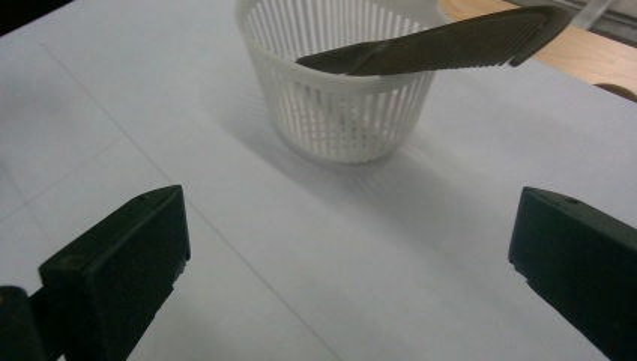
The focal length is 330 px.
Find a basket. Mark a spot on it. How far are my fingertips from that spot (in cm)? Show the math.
Where the fingertips would meet: pixel (343, 199), depth ≈ 11.2 cm
Basket: pixel (343, 116), depth ≈ 20.0 cm
Ahead = object depth − fingertip depth = 20.0 − 11.2 = 8.8 cm
Right of the fingertips ≈ 0.7 cm
Down from the fingertips ≈ -4.5 cm
Distance = √(ahead² + right² + down²) = √(8.8² + 0.7² + (-4.5)²) = 9.9 cm
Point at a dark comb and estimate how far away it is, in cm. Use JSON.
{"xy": [495, 39], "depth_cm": 13.1}
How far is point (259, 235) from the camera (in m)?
0.231
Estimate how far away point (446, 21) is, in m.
0.193
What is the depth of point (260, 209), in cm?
24.2
